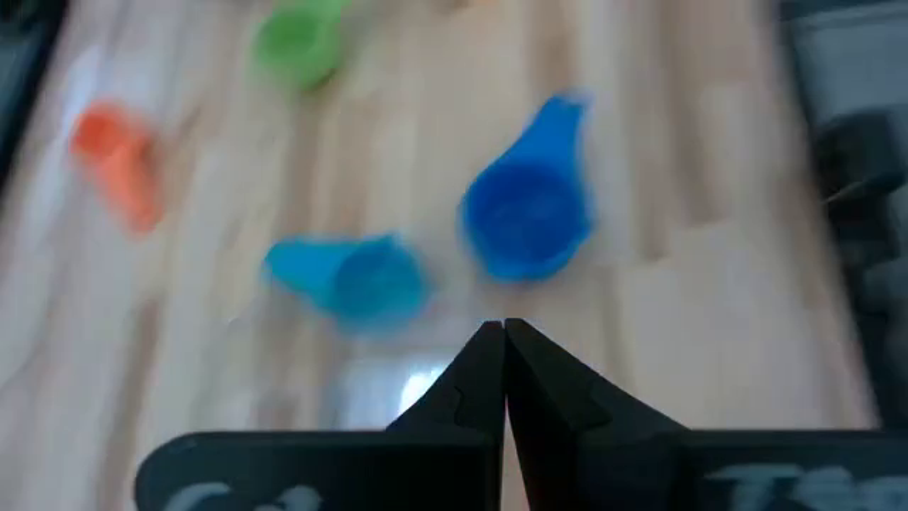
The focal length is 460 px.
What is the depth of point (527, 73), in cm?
38.7
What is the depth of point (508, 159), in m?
0.302
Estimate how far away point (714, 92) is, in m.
0.345
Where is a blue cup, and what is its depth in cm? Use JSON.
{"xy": [528, 226], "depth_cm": 29.9}
